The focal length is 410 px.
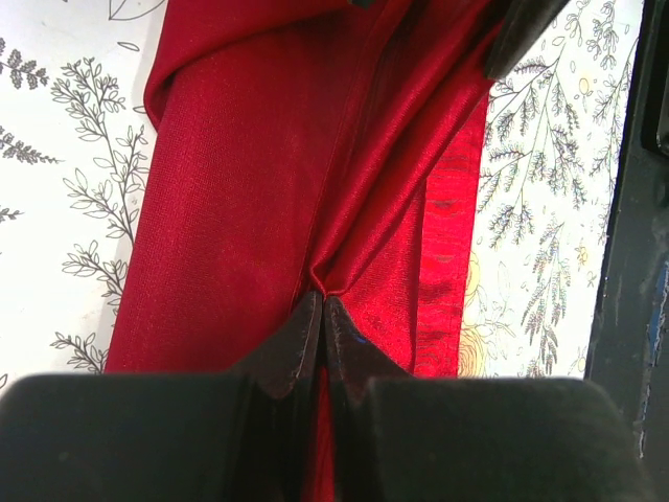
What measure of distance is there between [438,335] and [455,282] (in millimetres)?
25

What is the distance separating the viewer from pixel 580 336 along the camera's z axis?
0.780 feet

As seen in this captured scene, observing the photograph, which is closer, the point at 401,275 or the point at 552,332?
the point at 401,275

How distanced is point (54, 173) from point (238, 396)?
0.115 meters

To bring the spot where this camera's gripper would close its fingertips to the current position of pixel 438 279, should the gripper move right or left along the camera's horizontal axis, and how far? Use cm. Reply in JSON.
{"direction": "right", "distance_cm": 5.0}

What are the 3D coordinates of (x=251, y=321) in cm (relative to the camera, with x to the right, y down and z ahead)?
(-2.5, 2.3, 14.0)

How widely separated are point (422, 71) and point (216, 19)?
2.64 inches

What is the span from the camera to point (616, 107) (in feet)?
0.803

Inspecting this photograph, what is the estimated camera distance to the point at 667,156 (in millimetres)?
270

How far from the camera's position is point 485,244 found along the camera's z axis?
197mm

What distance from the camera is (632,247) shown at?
0.261 meters

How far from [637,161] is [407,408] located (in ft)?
1.005

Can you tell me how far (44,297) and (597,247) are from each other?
10.77 inches

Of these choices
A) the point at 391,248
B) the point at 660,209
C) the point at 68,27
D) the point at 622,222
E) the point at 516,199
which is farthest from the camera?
the point at 660,209

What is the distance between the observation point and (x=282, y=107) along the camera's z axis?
0.468 feet

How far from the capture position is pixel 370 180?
0.479ft

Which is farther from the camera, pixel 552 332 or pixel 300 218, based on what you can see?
pixel 552 332

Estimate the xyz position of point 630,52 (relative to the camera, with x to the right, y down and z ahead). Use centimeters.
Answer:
(18.8, -12.4, 25.0)

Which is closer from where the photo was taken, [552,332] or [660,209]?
[552,332]

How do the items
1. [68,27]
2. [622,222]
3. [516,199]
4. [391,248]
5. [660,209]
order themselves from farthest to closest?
[660,209], [622,222], [516,199], [391,248], [68,27]

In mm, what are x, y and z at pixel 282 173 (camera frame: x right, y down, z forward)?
(-15, -29, 144)

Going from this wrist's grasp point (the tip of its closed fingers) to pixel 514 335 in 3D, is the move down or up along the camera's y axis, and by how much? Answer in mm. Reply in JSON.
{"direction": "down", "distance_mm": 23}

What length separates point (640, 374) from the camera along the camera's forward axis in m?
0.271

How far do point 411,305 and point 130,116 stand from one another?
0.122m

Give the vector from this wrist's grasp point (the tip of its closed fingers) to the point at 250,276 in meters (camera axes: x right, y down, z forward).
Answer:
(-0.024, -0.011, -0.010)

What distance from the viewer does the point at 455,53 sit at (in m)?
0.129

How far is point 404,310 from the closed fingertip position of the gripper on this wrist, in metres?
0.037
